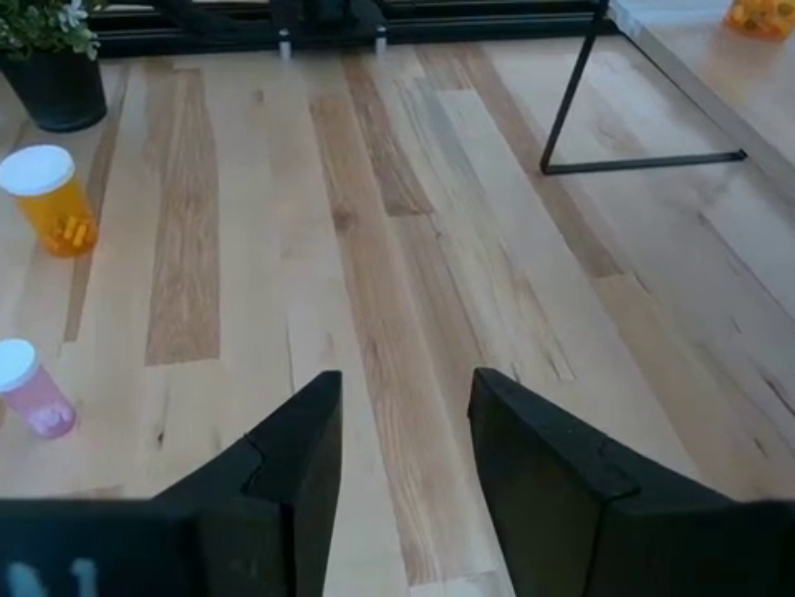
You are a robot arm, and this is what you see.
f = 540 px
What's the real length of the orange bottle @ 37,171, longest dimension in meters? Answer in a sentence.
The real-world length of the orange bottle @ 37,171 comes to approximately 0.076 m.
